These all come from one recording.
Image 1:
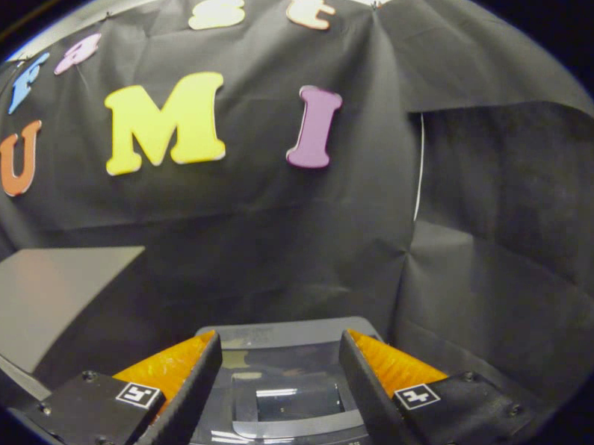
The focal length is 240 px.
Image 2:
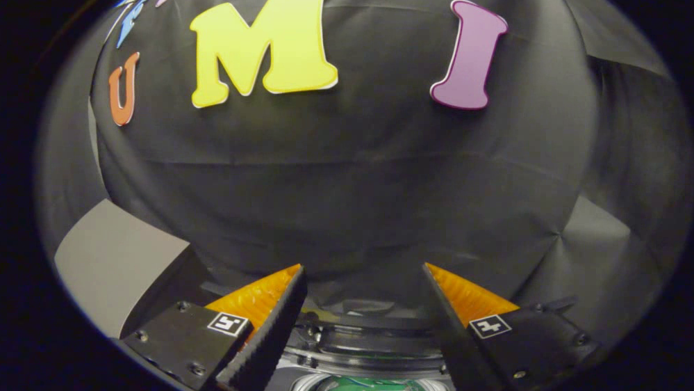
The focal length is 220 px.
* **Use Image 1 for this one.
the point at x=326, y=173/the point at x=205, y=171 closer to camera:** the point at x=205, y=171
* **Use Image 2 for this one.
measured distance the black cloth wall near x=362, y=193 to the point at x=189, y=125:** 20.1 inches
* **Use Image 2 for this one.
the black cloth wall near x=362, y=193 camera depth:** 21.1 inches
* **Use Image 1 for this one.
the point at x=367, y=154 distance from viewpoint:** 27.7 inches
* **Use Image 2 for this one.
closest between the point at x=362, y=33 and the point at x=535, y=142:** the point at x=362, y=33
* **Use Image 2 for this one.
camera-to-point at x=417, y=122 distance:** 16.2 inches
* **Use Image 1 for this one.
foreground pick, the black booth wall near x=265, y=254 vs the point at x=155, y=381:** the point at x=155, y=381
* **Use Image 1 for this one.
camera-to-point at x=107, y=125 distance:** 18.9 inches
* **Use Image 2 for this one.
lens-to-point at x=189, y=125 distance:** 17.9 inches
